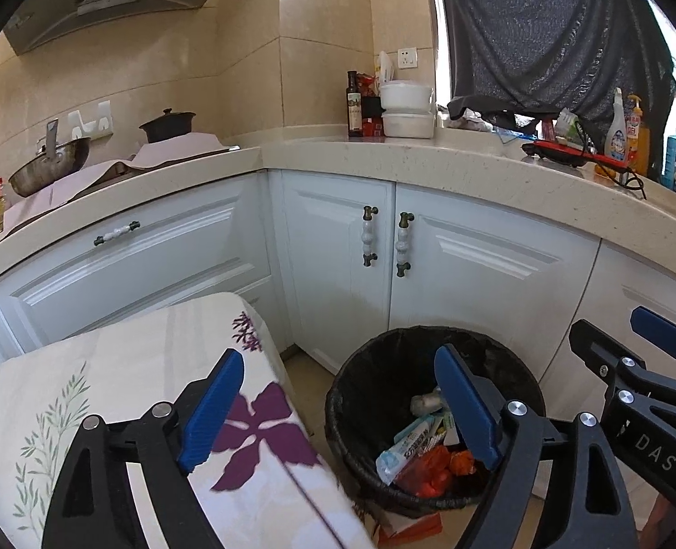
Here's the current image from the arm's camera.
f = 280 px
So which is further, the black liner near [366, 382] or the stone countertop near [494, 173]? The black liner
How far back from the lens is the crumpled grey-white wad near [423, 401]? About 39.5 centimetres
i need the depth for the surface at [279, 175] About 67.0 centimetres
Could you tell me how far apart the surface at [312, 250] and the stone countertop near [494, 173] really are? About 47.9 centimetres
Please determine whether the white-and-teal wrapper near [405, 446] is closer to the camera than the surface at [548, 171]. Nope
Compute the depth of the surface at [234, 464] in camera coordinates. About 16.3 centimetres
